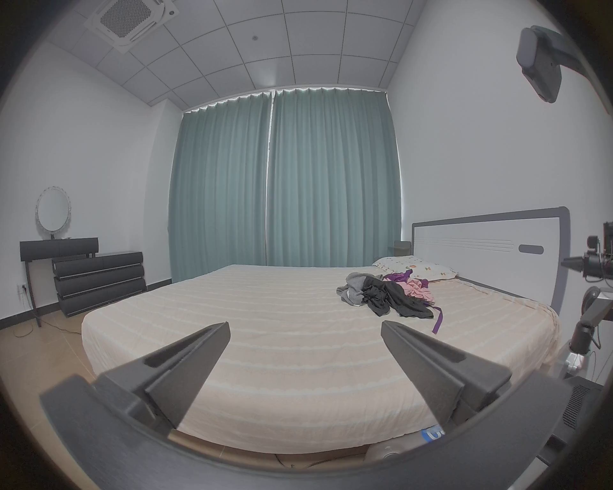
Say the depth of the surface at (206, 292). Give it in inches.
32 inches
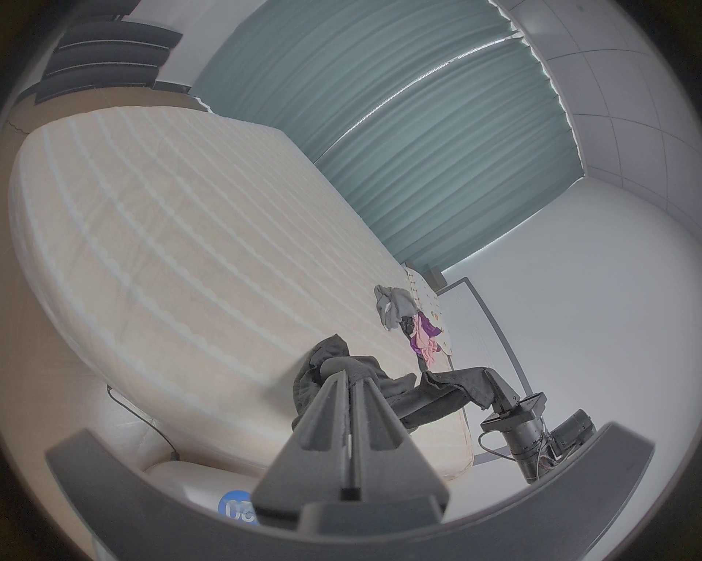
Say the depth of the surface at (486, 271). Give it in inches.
61 inches
